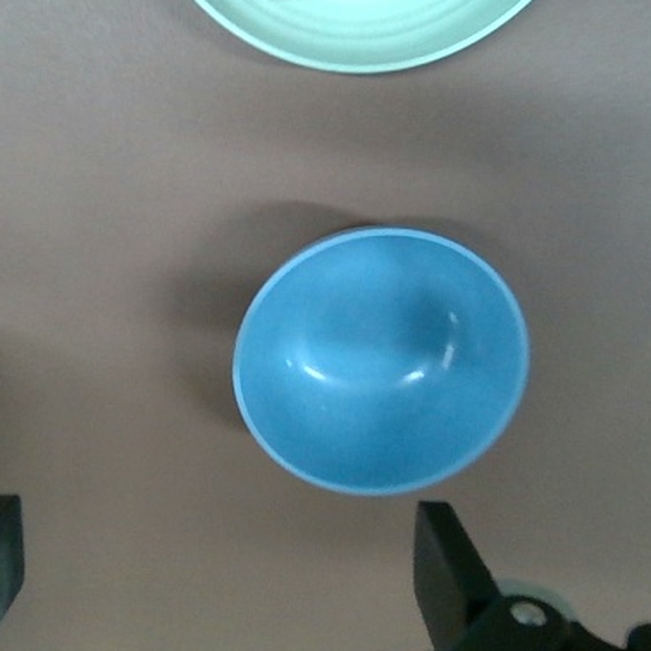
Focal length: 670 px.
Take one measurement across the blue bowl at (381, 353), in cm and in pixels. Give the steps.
Actual size ≈ 13.4 cm
Edge pixels: (235, 360), (527, 360)
Apparent size = 527 - 235 = 292 px
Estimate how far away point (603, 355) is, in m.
0.363
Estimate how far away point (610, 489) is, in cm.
39.1
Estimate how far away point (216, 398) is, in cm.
37.2
